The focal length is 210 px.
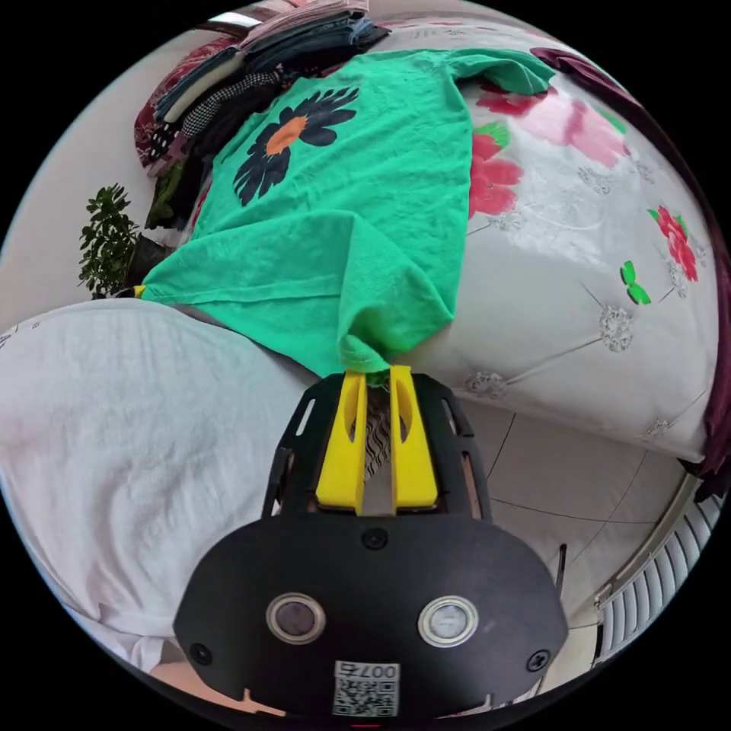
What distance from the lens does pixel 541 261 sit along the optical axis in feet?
0.44

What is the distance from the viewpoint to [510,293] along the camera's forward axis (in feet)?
0.49

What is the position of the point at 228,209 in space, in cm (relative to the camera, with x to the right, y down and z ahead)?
(-32.4, -38.4, 34.8)

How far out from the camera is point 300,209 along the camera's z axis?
24.6 centimetres

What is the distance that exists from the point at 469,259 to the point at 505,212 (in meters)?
0.07

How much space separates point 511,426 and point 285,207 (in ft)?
4.01

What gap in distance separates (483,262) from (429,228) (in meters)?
0.06

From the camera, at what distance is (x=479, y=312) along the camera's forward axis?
16.4 cm

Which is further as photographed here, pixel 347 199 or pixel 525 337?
pixel 347 199

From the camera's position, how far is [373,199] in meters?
0.20

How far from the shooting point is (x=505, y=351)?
0.16 metres

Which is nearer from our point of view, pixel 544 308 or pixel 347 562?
pixel 347 562

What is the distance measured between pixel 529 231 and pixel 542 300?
0.07m

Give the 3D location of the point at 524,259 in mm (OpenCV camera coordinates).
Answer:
(137, -100, 141)

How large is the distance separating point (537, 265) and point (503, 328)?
0.223 ft

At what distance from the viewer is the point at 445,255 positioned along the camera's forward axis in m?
0.17

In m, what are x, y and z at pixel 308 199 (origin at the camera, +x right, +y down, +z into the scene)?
(-0.085, -0.248, 0.240)

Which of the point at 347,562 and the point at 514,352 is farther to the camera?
the point at 514,352

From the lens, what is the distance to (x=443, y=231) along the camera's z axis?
0.557 feet

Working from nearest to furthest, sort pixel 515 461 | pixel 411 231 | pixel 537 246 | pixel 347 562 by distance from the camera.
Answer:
pixel 347 562, pixel 537 246, pixel 411 231, pixel 515 461

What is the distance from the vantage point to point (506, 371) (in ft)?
0.54

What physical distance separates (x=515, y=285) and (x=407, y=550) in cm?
19.7

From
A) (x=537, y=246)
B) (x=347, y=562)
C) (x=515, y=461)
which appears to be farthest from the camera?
(x=515, y=461)
